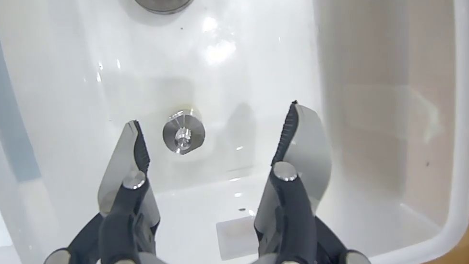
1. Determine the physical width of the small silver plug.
2.5 cm
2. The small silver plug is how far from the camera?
13.1 cm
